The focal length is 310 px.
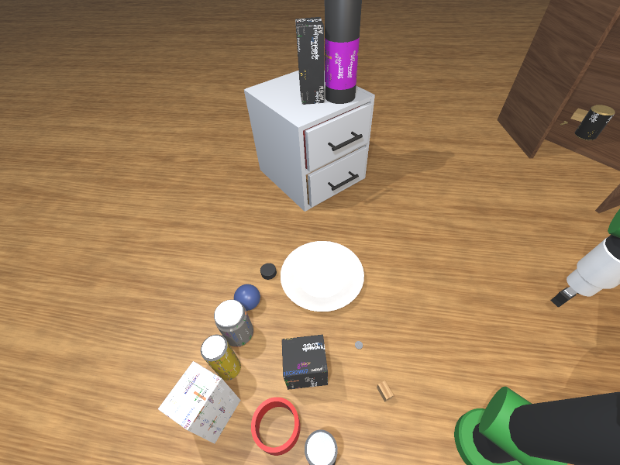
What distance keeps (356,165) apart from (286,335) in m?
0.592

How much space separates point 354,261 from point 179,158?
86.1cm

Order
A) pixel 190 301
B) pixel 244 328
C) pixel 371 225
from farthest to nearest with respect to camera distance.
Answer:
pixel 371 225
pixel 190 301
pixel 244 328

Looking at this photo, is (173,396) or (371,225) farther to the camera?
(371,225)

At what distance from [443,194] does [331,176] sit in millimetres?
399

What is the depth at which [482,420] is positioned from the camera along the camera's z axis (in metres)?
0.510

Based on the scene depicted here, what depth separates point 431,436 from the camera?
60.5 centimetres

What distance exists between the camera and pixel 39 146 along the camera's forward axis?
136.9 centimetres

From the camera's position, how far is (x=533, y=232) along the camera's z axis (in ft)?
3.052

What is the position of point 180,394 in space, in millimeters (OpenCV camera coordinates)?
(-221, 278, 526)

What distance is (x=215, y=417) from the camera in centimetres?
57.1

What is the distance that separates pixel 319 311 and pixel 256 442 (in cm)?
30.2

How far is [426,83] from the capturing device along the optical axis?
1.612 meters

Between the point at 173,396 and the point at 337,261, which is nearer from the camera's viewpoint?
the point at 173,396

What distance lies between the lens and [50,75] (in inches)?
74.73

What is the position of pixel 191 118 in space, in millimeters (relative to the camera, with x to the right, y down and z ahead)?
(-571, -548, 1475)

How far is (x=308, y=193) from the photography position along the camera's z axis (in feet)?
3.257

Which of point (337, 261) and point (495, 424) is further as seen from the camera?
point (337, 261)

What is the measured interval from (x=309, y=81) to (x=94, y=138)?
1.123 m

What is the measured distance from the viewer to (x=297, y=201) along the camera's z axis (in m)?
1.041

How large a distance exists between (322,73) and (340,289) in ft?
1.894

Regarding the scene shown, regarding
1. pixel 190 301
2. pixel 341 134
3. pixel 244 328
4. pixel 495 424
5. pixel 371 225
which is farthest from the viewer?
pixel 371 225

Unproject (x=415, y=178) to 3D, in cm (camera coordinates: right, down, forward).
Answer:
(38.4, -19.5, 111.5)
